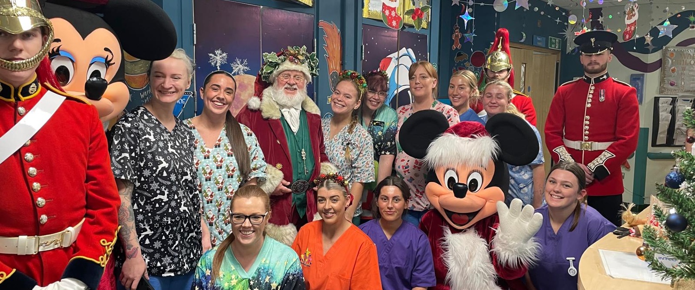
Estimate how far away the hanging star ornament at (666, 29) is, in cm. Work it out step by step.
Edges: (656, 26), (677, 26)
Actual span ~ 27.0 cm
Apparent span = 677 - 656 = 21 px
Focal length ~ 520 px
Depth = focal length * actual span / apparent span = 520 * 27.0 / 21 = 668.6 cm
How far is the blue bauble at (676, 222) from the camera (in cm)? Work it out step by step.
Edges: (664, 223), (688, 223)
Actual span ~ 6.3 cm
Apparent span = 688 - 664 = 24 px
Depth = focal length * actual span / apparent span = 520 * 6.3 / 24 = 136.5 cm
